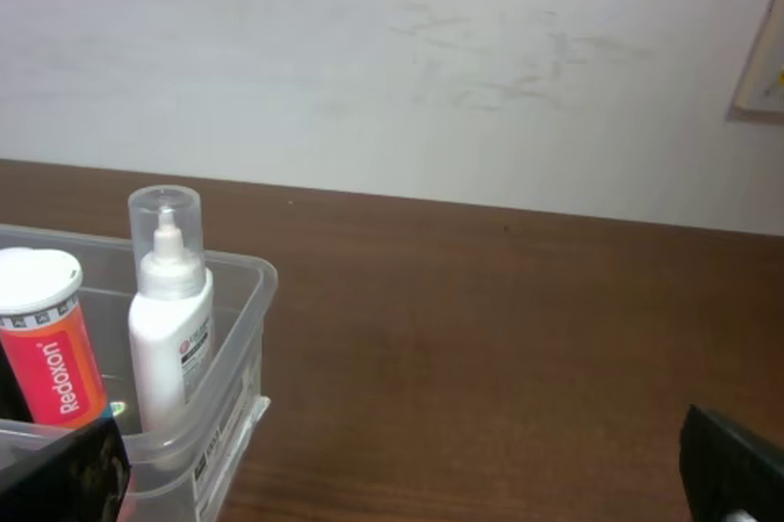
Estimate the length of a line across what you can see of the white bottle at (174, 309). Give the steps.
Actual span ≈ 3.6 cm
Edges: (130, 309), (211, 309)
Span in pixels = 211 - 130 = 81 px
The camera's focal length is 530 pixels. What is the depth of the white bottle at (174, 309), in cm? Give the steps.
Depth = focal length × actual span / span in pixels = 530 × 3.6 / 81 = 23.6 cm
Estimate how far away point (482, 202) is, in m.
0.614
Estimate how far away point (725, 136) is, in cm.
55.8
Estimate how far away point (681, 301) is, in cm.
47.4
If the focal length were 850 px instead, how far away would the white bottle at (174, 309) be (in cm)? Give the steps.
Depth = focal length × actual span / span in pixels = 850 × 3.6 / 81 = 37.8 cm
